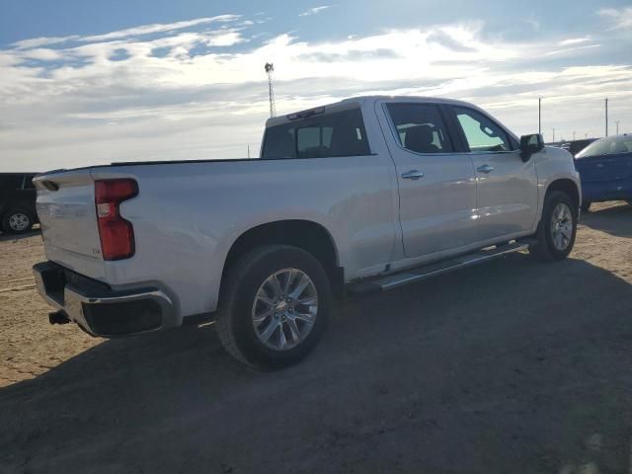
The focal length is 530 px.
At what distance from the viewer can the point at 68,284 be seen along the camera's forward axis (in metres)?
3.40

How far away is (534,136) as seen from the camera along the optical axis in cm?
592

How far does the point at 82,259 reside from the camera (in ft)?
11.2

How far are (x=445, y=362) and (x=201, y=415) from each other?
1.71 metres

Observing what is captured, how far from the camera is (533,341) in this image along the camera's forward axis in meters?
4.08

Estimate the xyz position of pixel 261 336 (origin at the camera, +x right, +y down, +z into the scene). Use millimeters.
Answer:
(-383, 693, 3725)

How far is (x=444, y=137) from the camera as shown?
5.30m

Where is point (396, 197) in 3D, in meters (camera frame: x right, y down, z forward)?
(0.68, -0.33, 4.48)

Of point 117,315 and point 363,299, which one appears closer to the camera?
point 117,315

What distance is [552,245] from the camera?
6465 millimetres

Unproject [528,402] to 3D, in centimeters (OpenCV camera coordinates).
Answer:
(125, 97, 314)

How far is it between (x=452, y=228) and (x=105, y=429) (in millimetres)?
3403

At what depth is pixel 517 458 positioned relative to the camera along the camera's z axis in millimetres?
2602

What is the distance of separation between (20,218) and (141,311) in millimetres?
13429

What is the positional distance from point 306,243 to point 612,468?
244 cm

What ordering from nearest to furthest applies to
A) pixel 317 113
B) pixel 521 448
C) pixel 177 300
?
pixel 521 448, pixel 177 300, pixel 317 113

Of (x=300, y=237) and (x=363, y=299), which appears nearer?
(x=300, y=237)

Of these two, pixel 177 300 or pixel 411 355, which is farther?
pixel 411 355

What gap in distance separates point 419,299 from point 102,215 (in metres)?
3.37

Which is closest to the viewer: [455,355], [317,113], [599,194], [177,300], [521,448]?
[521,448]

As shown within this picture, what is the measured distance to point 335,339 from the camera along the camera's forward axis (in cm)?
446

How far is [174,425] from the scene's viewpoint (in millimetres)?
3162

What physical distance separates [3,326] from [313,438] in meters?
3.87
